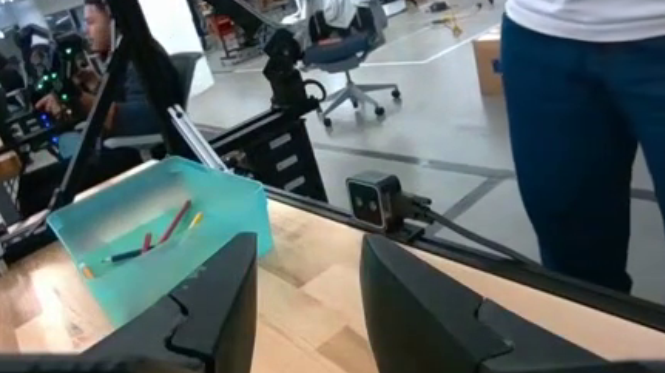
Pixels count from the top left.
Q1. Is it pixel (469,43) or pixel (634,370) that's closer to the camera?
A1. pixel (634,370)

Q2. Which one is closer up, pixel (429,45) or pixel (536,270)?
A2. pixel (536,270)

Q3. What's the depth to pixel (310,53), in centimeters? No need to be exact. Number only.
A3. 370

